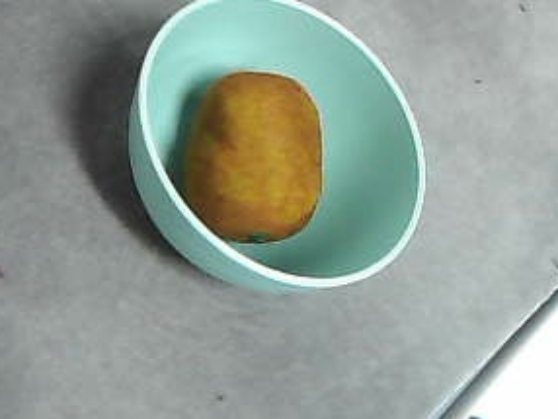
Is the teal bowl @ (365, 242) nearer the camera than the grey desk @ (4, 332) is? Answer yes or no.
No.

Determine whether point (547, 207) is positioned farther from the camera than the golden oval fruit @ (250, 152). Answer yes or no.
Yes.

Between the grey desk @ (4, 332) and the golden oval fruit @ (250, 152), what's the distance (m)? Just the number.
0.109

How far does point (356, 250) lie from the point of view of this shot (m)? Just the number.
0.347

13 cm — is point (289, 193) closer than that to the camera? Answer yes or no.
No.

